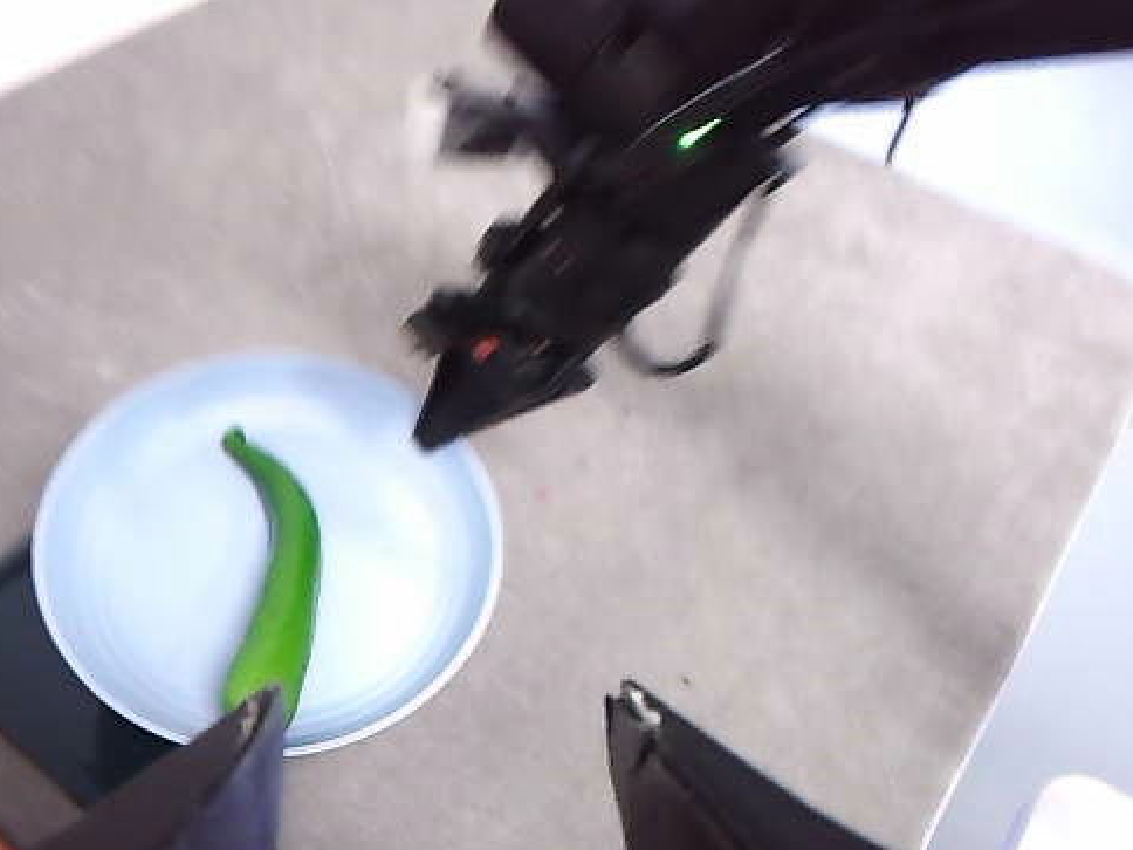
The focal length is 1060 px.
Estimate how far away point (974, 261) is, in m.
0.780
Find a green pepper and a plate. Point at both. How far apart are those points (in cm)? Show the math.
Green pepper: pixel (279, 638), depth ≈ 48.2 cm
Plate: pixel (148, 532), depth ≈ 53.8 cm
Difference in the image plane ≈ 8.8 cm
Depth difference = 53.8 − 48.2 = 5.6 cm
Total distance = √(difference in the image plane² + depth difference²) = √(8.8² + 5.6²) = 10.4 cm
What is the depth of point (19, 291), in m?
0.675
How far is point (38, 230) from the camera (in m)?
0.712
